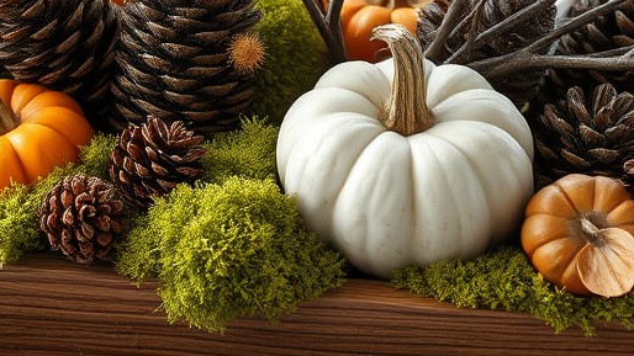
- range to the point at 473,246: 48.4 inches.
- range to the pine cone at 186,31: 51.2 inches.
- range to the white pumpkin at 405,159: 47.9 inches.
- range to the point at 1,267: 49.0 inches.
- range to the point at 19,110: 52.0 inches.
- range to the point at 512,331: 47.6 inches.
